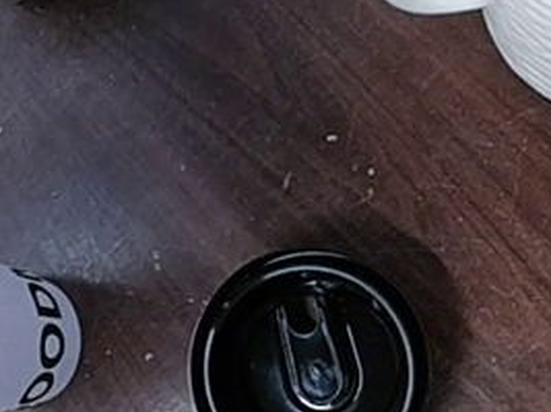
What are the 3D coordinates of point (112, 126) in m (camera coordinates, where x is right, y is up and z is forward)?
(-0.076, 0.037, 0.319)

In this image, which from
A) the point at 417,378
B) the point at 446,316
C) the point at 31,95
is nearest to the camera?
the point at 417,378

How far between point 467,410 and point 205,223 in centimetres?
13.1

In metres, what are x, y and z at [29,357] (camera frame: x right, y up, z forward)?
(-0.098, -0.062, 0.266)

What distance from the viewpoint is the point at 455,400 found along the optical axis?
0.800ft

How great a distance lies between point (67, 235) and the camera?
318 mm

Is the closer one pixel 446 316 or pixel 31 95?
pixel 446 316

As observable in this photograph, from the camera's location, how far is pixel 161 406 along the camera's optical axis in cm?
28.5

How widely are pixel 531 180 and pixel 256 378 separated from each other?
126 millimetres

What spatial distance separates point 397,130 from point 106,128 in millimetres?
137

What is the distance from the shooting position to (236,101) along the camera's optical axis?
298 millimetres

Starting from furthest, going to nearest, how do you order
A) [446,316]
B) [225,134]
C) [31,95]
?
[31,95] > [225,134] > [446,316]

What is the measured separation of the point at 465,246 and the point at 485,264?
10 millimetres

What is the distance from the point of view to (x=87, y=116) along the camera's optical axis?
12.86 inches

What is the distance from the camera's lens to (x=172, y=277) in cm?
29.4

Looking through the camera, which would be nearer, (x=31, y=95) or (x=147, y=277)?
(x=147, y=277)

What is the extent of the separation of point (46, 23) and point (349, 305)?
0.723 feet

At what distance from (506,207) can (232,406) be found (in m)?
0.125

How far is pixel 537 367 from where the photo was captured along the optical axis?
23.5 centimetres

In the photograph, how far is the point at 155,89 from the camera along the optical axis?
0.315 metres

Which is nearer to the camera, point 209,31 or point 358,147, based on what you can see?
point 358,147

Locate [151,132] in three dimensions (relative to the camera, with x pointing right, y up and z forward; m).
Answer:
(-0.056, 0.033, 0.311)

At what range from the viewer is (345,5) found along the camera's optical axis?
287 mm
